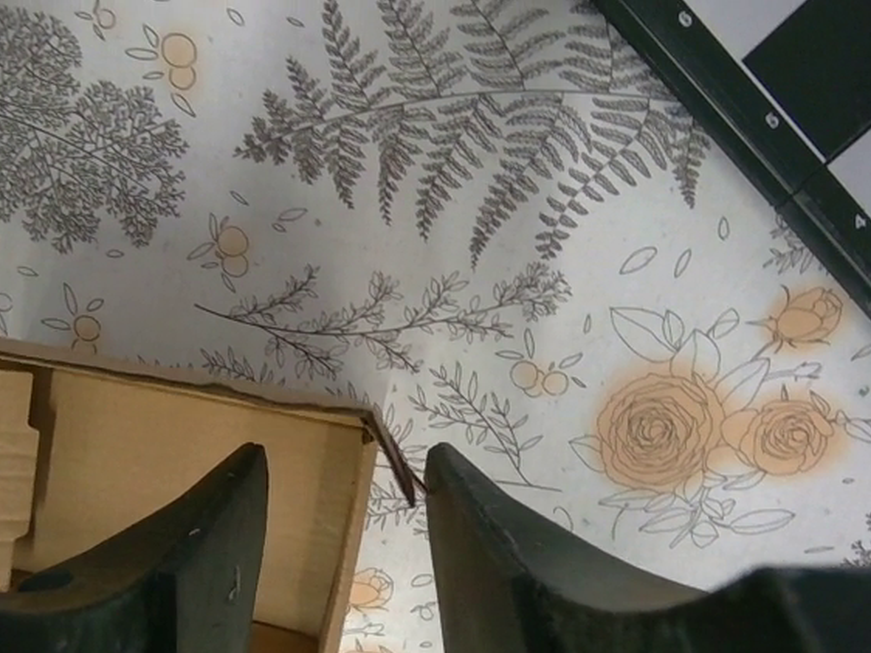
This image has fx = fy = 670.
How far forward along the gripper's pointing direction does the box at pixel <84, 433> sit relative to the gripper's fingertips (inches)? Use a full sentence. The forward distance from the fingertips along the approach axis to the box at pixel <84, 433> is 2.1in.
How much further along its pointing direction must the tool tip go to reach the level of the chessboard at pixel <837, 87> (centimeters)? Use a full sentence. In the gripper's forward direction, the gap from the tips to the chessboard at pixel <837, 87> measures 8.6cm.
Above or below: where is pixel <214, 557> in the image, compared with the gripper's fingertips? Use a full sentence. Pixel <214, 557> appears below the gripper's fingertips in the image.
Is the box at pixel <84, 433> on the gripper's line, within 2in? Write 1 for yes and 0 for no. 0
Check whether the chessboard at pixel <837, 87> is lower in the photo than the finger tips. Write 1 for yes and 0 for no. 0.
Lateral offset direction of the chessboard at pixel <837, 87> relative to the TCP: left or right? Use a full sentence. In the photo, the chessboard at pixel <837, 87> is found to the right of the gripper.
